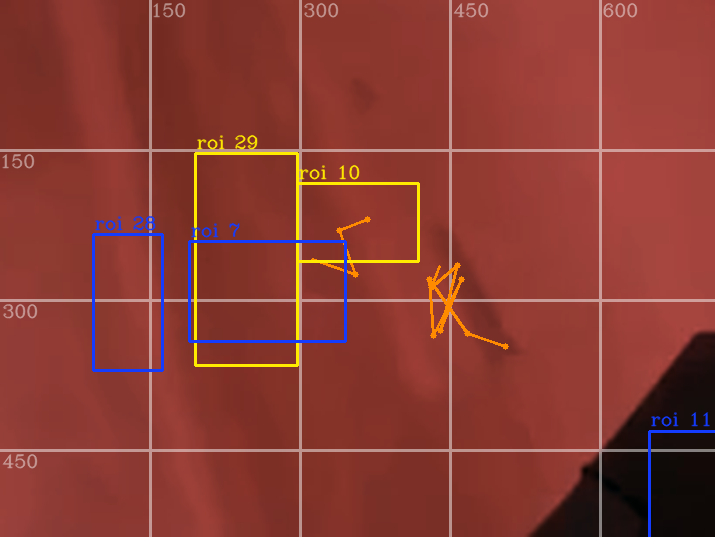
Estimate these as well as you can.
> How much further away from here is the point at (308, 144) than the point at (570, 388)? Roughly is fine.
Roughly 37 mm.
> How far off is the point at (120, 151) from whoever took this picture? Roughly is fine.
Roughly 236 mm.
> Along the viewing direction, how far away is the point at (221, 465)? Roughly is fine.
Roughly 204 mm.
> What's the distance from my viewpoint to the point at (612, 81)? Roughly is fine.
Roughly 193 mm.
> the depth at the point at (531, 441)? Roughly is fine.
Roughly 181 mm.
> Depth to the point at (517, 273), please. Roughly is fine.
Roughly 190 mm.
